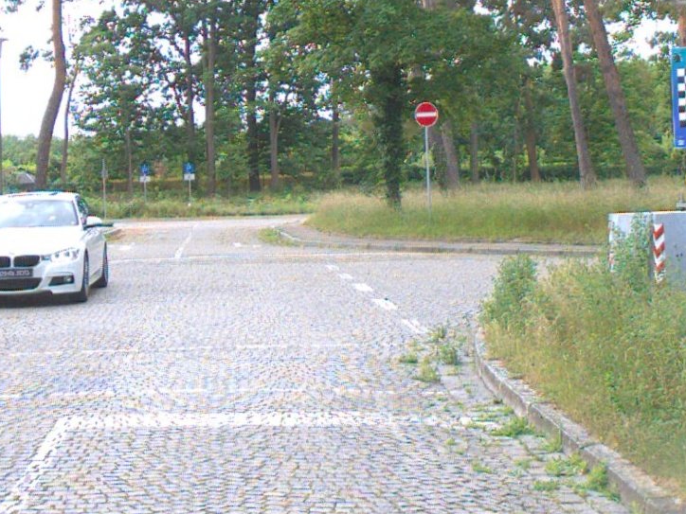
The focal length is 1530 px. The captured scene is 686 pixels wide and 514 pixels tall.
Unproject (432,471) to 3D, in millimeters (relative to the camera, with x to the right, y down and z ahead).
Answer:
(484, 1107, 8391)

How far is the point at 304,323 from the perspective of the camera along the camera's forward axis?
1704cm

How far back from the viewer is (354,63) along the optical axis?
4294 centimetres

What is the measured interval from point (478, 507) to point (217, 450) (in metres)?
2.13

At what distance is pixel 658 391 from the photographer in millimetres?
9066

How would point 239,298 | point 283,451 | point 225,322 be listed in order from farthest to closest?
point 239,298 > point 225,322 > point 283,451

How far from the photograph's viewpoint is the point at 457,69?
43.2 metres

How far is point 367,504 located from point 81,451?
2272 millimetres

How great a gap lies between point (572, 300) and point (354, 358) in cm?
252

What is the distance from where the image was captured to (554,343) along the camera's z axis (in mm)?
11420

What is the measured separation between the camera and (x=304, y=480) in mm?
8240

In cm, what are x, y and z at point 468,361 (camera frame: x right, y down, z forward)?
(108, 85, 1336)

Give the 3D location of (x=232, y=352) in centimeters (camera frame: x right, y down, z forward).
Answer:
(-103, 84, 1416)

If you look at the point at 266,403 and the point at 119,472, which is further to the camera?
the point at 266,403

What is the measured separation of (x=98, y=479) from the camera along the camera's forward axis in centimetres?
809

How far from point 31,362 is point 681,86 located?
2691 cm

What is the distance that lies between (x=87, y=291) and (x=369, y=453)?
12397mm

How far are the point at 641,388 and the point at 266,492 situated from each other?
105 inches

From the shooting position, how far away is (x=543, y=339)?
11956 millimetres

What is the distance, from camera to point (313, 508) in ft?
24.4

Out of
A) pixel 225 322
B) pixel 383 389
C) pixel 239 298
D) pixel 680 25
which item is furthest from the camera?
pixel 680 25

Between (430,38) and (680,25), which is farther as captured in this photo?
(430,38)

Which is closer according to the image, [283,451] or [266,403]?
[283,451]
